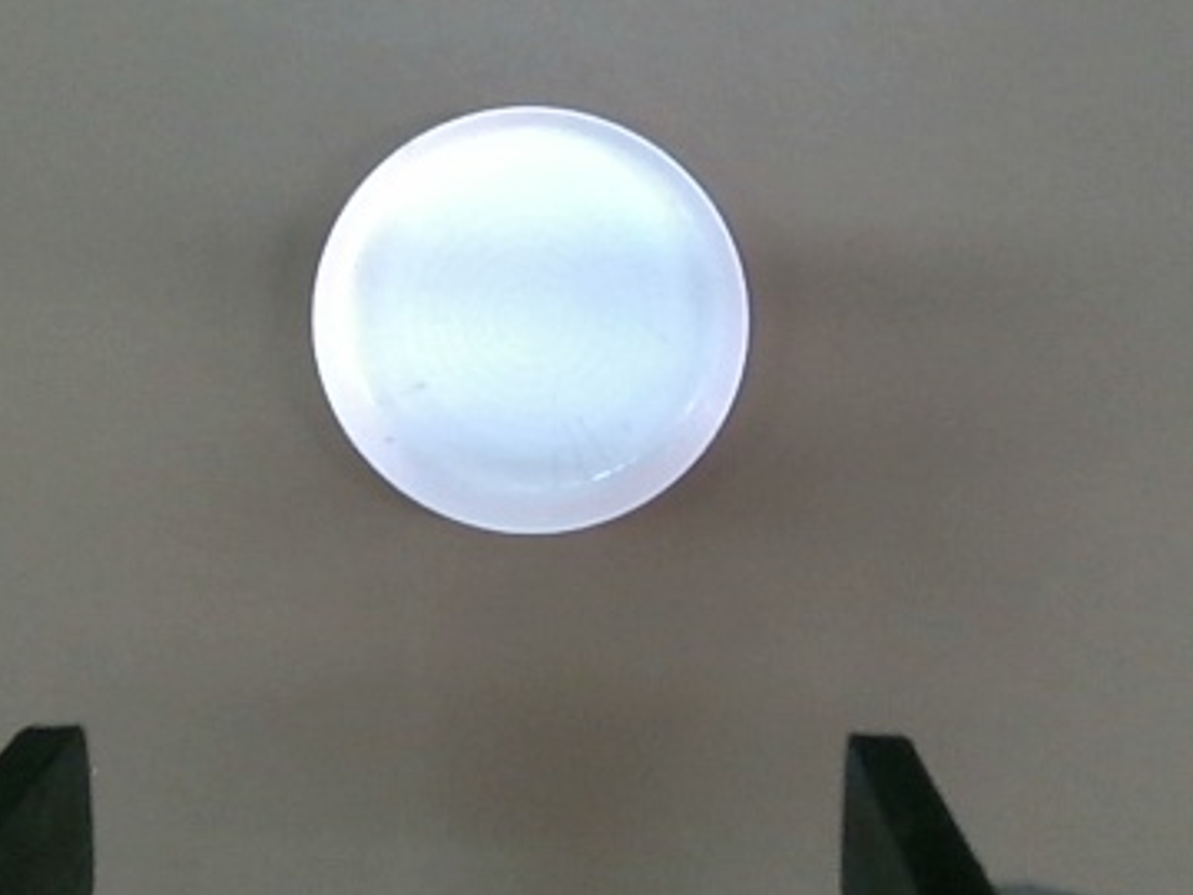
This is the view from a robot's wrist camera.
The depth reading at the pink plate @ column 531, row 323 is 55.8 centimetres.
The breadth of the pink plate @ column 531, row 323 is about 18.6 centimetres.
